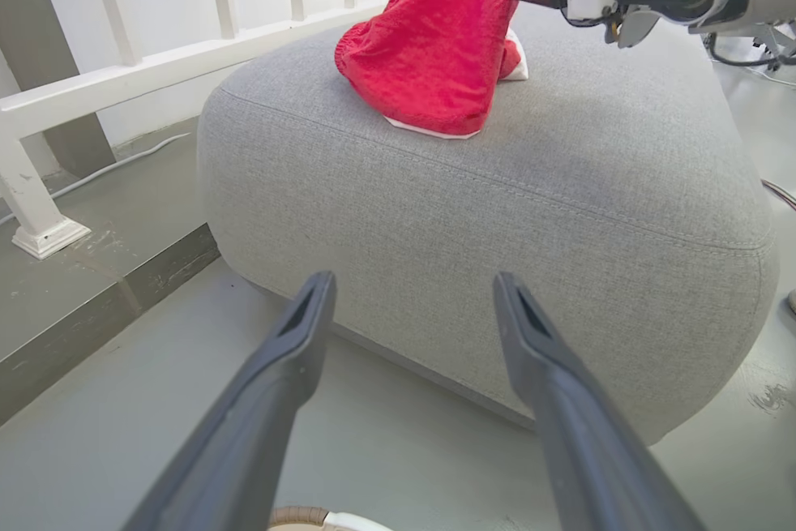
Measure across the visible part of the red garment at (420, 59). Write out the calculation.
Physical size ≈ 15.9 cm
Edge pixels: (335, 59), (519, 59)
Size in the image = 519 - 335 = 184 px
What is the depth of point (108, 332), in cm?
50.6
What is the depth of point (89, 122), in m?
0.680
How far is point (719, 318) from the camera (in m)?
0.265
